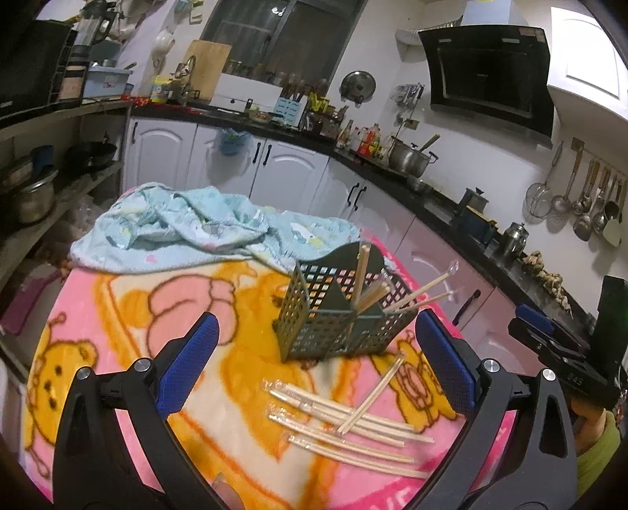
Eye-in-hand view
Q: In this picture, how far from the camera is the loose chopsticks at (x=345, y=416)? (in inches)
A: 9.7 inches
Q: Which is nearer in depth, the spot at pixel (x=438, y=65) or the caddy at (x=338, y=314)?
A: The caddy at (x=338, y=314)
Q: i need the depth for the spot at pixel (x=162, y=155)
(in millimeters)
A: 1097 millimeters
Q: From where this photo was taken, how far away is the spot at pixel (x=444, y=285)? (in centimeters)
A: 65.2 centimeters
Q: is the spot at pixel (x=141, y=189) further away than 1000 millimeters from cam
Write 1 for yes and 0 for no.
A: 0
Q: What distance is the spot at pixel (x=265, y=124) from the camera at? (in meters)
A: 1.472 meters
